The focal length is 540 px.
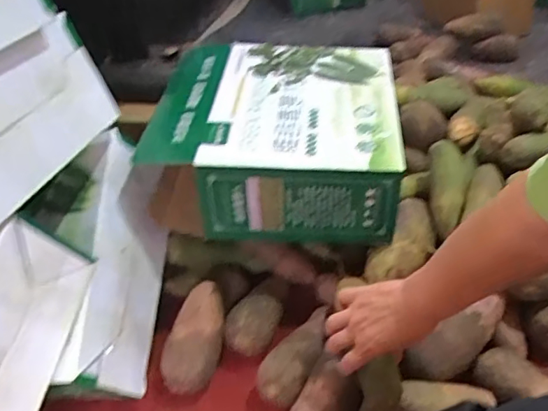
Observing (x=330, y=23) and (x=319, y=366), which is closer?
(x=319, y=366)

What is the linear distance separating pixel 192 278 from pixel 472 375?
453 mm

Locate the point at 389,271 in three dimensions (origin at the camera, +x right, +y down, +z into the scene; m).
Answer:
(0.165, 0.094, 0.761)

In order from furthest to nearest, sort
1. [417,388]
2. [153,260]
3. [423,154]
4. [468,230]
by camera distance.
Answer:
1. [423,154]
2. [153,260]
3. [417,388]
4. [468,230]

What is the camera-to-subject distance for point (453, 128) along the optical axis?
91.2 centimetres

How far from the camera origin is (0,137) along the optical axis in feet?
1.903

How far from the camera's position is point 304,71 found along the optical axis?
0.902 meters

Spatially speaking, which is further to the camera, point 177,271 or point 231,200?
point 177,271

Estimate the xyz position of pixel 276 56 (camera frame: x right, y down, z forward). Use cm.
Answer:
(0.5, -25.6, 93.5)

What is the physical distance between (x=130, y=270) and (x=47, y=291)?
146mm

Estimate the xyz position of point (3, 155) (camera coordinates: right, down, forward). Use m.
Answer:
(-0.286, -0.053, 0.590)

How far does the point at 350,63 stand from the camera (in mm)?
907

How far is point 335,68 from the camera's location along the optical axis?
2.979 feet

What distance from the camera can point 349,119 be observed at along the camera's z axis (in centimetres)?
78.2

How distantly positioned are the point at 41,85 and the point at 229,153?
233 mm

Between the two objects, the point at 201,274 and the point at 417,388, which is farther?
the point at 201,274

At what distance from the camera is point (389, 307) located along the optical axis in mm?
570

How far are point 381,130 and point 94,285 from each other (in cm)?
43.6

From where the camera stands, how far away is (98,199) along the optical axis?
77.1 cm

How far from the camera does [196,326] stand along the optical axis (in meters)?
0.757

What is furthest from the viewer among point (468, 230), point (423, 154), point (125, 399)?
point (423, 154)

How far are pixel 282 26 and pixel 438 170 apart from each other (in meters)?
1.329

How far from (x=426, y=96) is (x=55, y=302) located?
726 mm
